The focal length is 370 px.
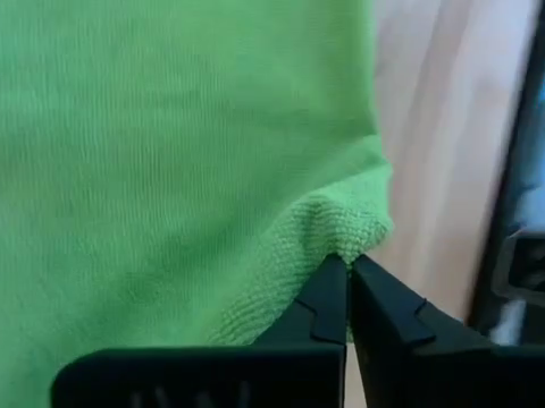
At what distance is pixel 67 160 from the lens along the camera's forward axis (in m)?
0.148

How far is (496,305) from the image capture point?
23.0 centimetres

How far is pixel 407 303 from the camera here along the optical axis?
2.70 inches

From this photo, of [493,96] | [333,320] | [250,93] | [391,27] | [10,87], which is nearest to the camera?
[333,320]

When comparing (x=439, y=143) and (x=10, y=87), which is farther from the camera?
(x=439, y=143)

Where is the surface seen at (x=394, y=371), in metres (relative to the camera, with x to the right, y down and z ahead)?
(0.021, 0.029, 0.062)

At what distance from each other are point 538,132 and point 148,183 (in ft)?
0.918

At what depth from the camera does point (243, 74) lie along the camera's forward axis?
17.2 cm

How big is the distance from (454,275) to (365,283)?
7.01 inches

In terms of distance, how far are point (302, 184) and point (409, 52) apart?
0.385 feet

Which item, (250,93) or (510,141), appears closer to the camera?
(250,93)

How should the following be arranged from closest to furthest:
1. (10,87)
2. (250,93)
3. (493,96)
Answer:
1. (10,87)
2. (250,93)
3. (493,96)

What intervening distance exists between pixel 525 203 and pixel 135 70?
0.864 ft

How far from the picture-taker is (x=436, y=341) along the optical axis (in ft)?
0.179

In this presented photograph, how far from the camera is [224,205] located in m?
0.167

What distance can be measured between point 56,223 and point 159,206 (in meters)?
0.037

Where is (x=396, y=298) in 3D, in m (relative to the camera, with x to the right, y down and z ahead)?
(0.025, 0.019, 0.071)

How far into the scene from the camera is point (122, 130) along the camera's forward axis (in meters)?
0.154

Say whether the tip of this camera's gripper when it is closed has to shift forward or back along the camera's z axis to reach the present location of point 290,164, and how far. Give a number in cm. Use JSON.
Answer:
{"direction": "forward", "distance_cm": 7.1}

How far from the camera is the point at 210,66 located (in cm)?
16.7

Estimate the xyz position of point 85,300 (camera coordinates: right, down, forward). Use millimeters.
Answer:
(-71, 37, 148)

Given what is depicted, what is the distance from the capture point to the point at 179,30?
0.535 ft

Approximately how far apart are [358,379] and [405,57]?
0.191 m

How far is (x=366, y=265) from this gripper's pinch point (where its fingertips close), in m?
0.018

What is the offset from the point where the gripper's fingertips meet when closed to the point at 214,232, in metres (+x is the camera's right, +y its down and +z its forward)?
(-0.047, -0.008, 0.057)

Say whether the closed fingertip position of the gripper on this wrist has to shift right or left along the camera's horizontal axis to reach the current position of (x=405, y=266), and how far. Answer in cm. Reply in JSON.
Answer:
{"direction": "right", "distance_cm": 5.7}

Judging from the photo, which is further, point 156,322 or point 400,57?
point 400,57
